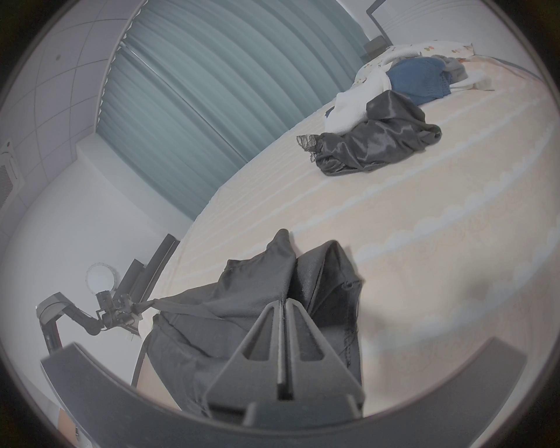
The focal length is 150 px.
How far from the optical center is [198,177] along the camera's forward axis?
1798 millimetres

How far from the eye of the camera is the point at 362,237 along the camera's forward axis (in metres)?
0.14

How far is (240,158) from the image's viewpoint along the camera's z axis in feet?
5.12

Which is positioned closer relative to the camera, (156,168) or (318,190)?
(318,190)

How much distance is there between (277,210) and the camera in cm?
30.1

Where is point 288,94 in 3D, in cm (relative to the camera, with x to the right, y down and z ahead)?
(7.6, -112.1, 106.8)

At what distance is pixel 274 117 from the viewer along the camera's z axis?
1224mm

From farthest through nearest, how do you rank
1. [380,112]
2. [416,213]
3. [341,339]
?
[380,112], [416,213], [341,339]

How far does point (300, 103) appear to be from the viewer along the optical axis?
111.3 cm

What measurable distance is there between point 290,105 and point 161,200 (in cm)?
234.3

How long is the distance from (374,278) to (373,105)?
0.756ft

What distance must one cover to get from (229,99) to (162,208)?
6.386 ft

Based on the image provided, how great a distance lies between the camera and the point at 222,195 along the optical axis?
0.99 meters

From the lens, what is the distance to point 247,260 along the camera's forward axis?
0.813 ft

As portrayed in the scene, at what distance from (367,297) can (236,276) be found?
19.3 cm

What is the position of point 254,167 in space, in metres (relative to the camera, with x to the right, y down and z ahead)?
(-0.151, -0.334, 0.862)

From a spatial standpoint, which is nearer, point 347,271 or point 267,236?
point 347,271

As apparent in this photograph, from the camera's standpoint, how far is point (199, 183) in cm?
186.1

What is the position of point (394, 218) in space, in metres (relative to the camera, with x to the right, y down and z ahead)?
(0.114, -0.006, 0.129)

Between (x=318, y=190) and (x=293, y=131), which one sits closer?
(x=318, y=190)

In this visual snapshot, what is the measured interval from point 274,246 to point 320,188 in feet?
0.41

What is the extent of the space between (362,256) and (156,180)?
2.74 metres

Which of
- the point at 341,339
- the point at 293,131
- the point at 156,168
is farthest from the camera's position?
the point at 156,168
